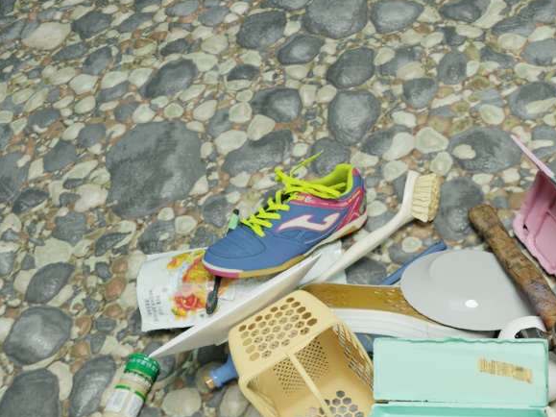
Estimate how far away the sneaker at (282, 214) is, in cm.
113.0
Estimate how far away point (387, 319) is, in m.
0.997
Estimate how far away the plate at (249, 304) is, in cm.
100.7
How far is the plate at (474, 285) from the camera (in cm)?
103.8
